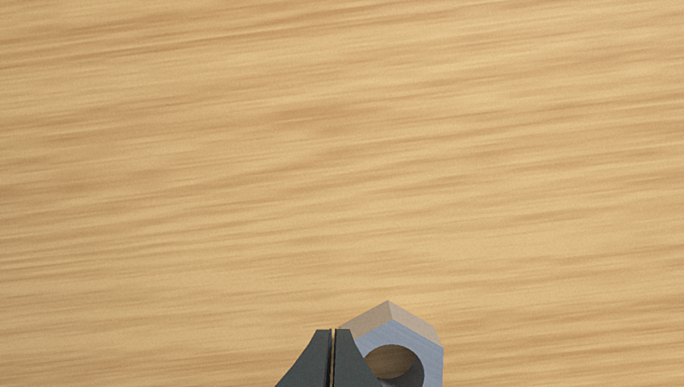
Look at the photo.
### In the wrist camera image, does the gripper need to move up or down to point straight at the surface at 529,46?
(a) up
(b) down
(a) up

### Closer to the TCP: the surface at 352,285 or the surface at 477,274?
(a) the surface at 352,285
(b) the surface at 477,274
(a) the surface at 352,285

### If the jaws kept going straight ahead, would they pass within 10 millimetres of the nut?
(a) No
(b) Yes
(a) No

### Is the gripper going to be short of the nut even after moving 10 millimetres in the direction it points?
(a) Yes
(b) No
(a) Yes

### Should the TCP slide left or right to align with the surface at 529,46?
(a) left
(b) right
(b) right

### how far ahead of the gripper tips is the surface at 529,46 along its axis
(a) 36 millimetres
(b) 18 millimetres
(a) 36 millimetres

